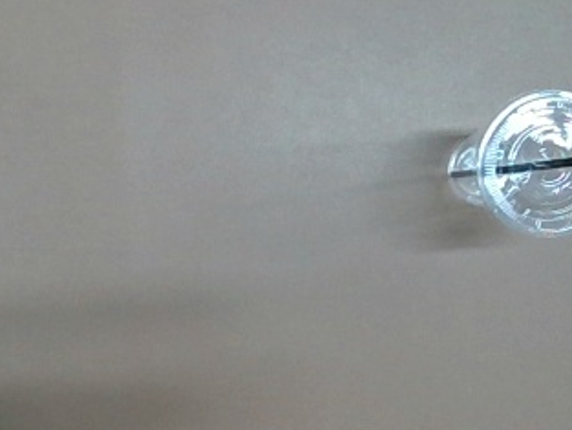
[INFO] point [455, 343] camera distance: 25.0 inches
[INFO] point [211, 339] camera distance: 24.7 inches
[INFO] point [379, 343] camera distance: 24.9 inches
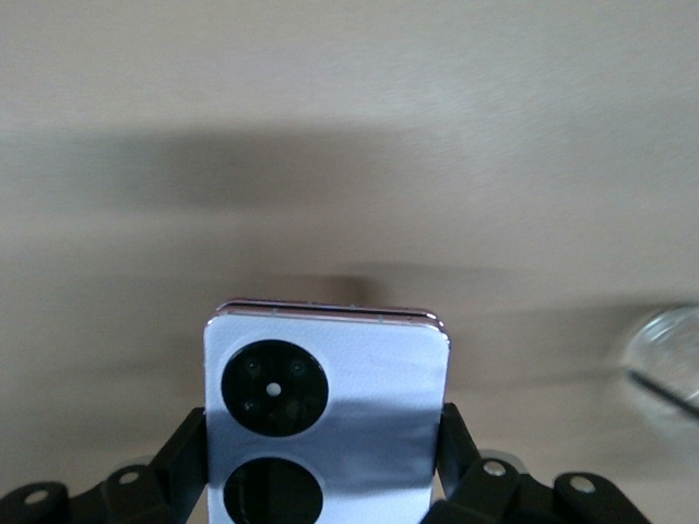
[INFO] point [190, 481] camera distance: 5.0 inches
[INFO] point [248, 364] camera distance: 4.9 inches
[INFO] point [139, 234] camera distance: 7.0 inches
